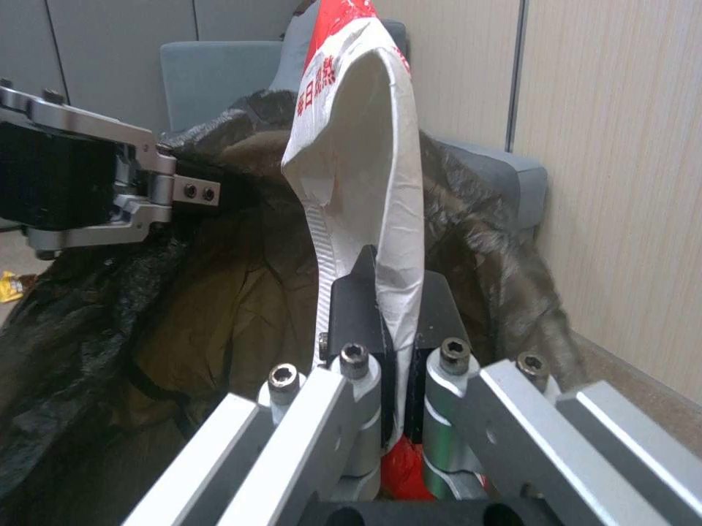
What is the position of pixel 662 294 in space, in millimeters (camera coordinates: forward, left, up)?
(649, -578, -39)

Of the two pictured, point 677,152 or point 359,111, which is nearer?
point 359,111

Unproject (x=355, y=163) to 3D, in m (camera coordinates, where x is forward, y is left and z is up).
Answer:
(0.142, -0.002, 0.031)

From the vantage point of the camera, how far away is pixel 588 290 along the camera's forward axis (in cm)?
78.2

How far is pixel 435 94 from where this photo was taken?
1.060 metres

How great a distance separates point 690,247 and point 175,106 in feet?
5.428

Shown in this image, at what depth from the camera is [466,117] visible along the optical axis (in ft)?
3.192

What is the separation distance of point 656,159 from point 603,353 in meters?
0.328

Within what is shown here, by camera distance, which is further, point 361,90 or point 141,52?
point 141,52

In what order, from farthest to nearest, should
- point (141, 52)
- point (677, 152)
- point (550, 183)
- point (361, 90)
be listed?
point (141, 52), point (550, 183), point (677, 152), point (361, 90)

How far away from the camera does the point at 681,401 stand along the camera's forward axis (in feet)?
2.141

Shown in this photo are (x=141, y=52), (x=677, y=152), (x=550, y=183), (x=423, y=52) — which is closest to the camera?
(x=677, y=152)

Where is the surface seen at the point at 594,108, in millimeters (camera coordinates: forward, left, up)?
(670, -467, 226)

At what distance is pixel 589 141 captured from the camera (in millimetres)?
696

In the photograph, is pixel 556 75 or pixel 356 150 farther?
pixel 556 75

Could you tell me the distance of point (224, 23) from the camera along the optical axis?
1.646 m

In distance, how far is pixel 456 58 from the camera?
95.1cm

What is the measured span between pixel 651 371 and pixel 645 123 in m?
0.370

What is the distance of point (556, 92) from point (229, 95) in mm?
1274

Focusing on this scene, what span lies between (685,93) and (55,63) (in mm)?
1947

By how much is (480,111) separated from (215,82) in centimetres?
113.7

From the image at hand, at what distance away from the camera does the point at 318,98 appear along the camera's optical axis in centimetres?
13.9

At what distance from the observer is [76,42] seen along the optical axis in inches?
56.33
